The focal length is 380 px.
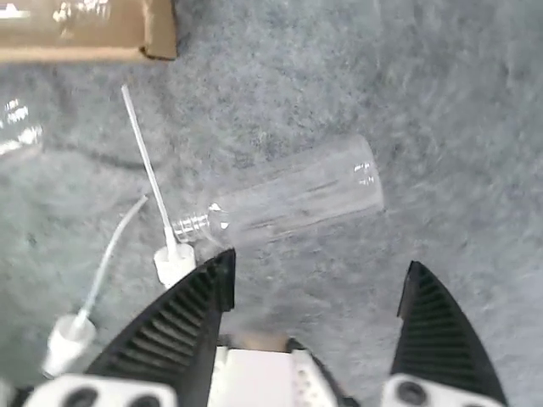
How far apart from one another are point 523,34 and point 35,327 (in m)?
0.35

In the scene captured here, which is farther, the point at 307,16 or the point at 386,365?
the point at 386,365

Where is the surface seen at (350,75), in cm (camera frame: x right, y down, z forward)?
(3.9, -7.1, 21.2)

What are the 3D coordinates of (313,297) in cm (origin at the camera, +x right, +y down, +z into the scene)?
(2.3, 6.2, 25.6)

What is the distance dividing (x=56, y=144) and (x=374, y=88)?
0.19m

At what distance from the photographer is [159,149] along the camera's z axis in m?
0.23

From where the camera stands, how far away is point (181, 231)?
0.797 ft

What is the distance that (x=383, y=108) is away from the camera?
0.713 ft

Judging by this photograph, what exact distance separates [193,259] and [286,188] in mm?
77

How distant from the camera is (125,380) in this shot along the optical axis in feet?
0.26

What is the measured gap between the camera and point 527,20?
19.9 cm

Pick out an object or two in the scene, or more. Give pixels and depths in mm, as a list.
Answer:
- uncapped bottle (288, 203): 236 mm

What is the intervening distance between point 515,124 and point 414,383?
194 mm

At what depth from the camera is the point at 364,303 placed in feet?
0.84

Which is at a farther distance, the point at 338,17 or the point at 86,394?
the point at 338,17

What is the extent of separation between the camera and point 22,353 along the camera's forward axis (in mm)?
269

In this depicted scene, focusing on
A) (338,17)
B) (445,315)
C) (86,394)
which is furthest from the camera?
(338,17)

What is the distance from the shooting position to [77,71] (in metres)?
0.21
